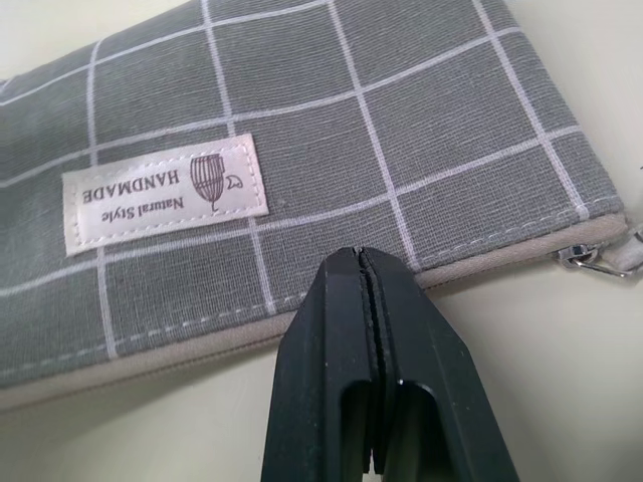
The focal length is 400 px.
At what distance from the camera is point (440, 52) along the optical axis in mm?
108

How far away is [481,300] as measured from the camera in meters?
0.096

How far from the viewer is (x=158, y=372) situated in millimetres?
94

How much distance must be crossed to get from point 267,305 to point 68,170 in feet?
0.239

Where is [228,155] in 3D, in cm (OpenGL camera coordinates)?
(-2.4, 2.3, -10.8)

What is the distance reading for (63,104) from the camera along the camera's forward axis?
0.122 meters

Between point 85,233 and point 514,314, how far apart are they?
0.364 feet

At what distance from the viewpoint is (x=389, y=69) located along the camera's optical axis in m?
0.110

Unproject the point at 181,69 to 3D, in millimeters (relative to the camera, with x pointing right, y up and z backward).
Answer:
(-41, 51, -118)

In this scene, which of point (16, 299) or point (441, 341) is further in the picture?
point (16, 299)

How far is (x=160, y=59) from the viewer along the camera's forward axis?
0.121 m

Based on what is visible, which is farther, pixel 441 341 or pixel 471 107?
pixel 471 107

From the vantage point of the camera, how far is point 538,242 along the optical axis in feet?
0.287

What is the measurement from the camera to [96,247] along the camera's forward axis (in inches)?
4.08

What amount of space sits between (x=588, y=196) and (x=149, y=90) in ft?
0.391

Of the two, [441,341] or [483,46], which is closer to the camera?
[441,341]

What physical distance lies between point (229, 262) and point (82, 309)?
3.8 cm

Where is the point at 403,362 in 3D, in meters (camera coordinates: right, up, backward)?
(0.013, -0.018, -0.060)

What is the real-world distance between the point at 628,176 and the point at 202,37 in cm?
12.2

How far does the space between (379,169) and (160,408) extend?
0.265ft

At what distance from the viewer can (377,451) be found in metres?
0.065
